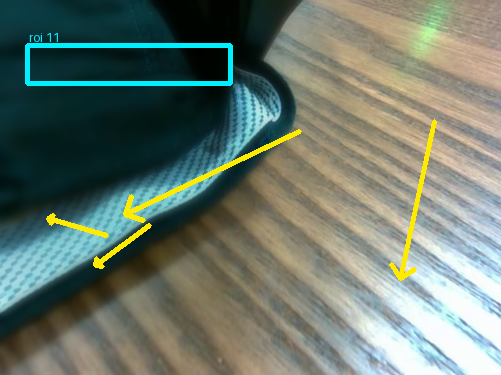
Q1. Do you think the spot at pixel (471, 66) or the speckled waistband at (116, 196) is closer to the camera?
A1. speckled waistband at (116, 196)

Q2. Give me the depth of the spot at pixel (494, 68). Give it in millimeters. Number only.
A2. 110

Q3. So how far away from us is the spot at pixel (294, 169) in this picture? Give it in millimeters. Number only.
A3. 78

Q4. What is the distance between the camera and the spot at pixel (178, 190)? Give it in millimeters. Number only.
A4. 71

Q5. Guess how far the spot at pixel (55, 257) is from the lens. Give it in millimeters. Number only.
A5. 59

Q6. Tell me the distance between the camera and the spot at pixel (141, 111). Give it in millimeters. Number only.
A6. 84

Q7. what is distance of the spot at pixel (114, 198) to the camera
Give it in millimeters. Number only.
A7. 70

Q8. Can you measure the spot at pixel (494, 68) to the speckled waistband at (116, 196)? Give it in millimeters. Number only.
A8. 117

